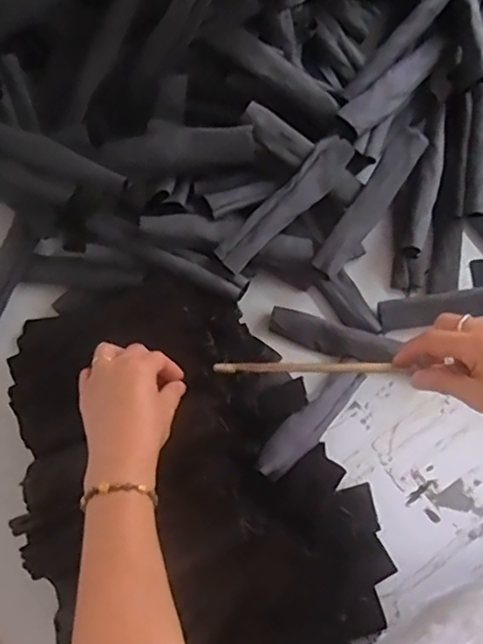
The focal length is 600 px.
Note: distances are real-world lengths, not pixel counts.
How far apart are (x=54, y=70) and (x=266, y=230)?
0.268 meters

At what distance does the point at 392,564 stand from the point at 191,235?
397 mm

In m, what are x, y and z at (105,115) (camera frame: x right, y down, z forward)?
(-0.141, -0.213, 0.630)

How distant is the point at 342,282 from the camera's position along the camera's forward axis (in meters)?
0.687

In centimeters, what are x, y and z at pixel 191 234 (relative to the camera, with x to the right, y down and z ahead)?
(-5.3, -9.1, 63.1)

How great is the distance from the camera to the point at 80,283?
0.668 meters

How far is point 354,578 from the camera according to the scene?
56.2cm

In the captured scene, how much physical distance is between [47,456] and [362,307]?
0.372m

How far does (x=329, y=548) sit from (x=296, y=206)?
1.142 ft

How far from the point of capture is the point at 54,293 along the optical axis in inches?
26.53

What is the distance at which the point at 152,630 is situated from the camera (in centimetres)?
35.4

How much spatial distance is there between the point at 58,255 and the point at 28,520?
0.306 metres

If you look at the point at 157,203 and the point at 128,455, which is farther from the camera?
the point at 157,203

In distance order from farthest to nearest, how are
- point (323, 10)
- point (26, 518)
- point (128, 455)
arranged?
point (323, 10), point (26, 518), point (128, 455)

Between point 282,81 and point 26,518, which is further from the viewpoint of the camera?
point 282,81

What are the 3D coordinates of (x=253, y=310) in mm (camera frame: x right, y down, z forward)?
(13, -12, 681)

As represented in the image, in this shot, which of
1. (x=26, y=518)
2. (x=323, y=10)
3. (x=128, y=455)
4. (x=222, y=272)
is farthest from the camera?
(x=323, y=10)

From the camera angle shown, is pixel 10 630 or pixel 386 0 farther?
pixel 386 0

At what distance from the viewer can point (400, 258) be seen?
2.263 feet

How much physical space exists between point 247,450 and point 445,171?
39.4 centimetres

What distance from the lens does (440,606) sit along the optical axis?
44.0 centimetres

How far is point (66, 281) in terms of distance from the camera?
0.673 metres

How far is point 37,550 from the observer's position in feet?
1.749
